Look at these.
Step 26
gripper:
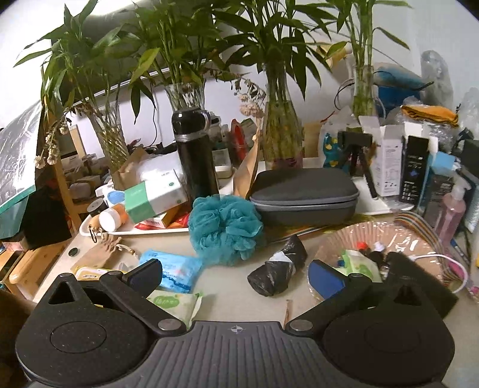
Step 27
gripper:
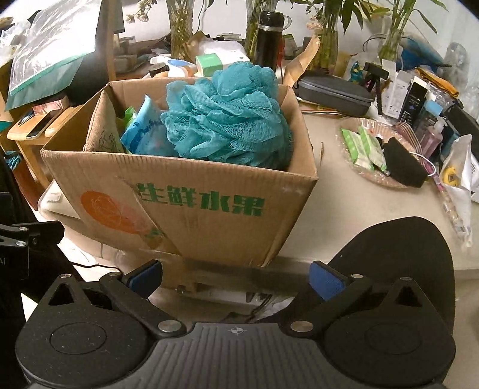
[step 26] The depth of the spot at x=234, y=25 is 42.4cm.
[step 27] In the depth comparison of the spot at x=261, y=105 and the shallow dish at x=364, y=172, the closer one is the spot at x=261, y=105.
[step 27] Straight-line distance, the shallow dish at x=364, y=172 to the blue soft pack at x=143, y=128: 39.9cm.
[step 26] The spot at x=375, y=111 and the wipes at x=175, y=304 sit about 63.7cm from each other.
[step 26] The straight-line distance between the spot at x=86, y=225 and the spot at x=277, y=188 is 51.2cm.
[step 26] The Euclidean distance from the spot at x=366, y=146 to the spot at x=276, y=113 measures 22.5cm.
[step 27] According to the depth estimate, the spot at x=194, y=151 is 17.3cm from the camera.
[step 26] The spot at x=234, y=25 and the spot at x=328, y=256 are 56.3cm apart.
